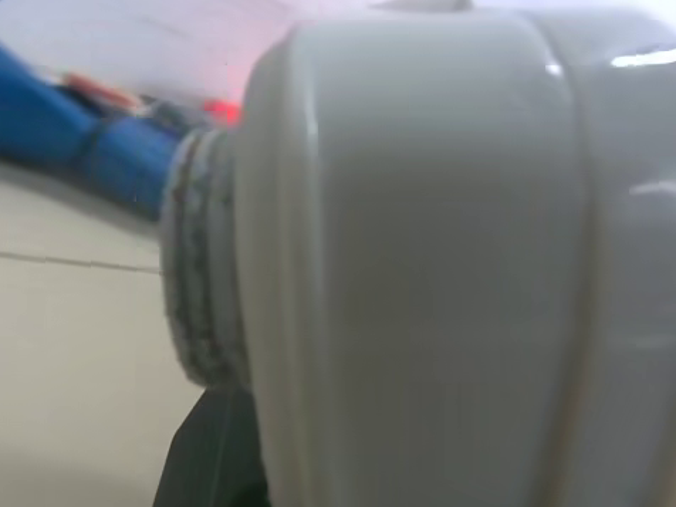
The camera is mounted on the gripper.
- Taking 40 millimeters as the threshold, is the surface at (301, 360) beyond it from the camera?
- Yes
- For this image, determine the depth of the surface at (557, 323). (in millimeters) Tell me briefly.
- The distance from the camera to the surface at (557, 323) is 51 millimeters.
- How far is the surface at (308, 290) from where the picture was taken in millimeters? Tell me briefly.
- The estimated depth of the surface at (308, 290) from the camera is 51 millimeters.
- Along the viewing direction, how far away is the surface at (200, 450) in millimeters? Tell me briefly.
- From the lens, the surface at (200, 450) is about 65 millimeters away.
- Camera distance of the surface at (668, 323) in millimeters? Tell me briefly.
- The surface at (668, 323) lies at roughly 51 millimeters from the camera.
